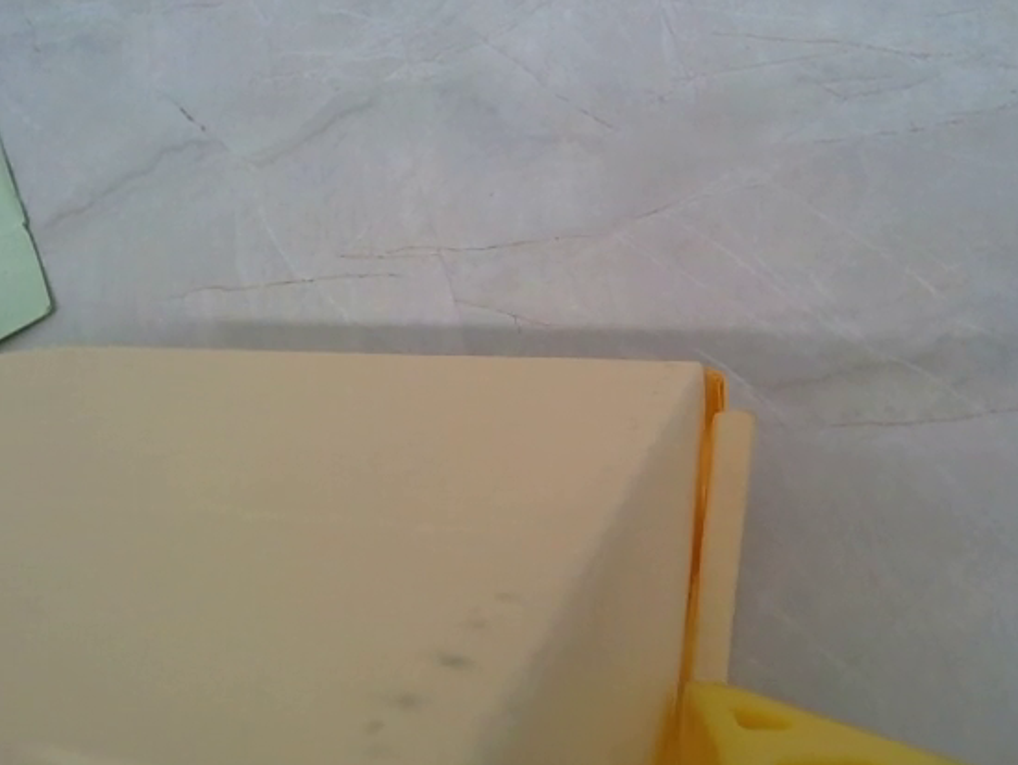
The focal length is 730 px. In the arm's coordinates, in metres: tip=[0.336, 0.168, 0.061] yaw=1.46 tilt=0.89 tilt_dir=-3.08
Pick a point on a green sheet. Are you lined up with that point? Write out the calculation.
Green sheet: pixel (19, 300)
Where the gripper would land if lowered straight down: (637, 736)
Offset right in the image ≈ -0.185 m
Offset up in the image ≈ 0.126 m
Image right, in the arm's axes = (cos(yaw), sin(yaw)) = (cos(1.46), sin(1.46)) = (0.111, 0.994)
Image up, in the arm's axes = (-sin(yaw), cos(yaw)) = (-0.994, 0.111)
Move = offset right × image right + offset up × image up = -0.185 × (0.111, 0.994) + 0.126 × (-0.994, 0.111) = (-0.146, -0.170) m
New position = tip + move = (0.336, 0.168) + (-0.146, -0.170) = (0.190, -0.002) m
Length of the move = √((-0.146)² + (-0.170)²) = 0.224 m
Lined up (within 0.02 m)? 0.224 ≥ 0.02, so no
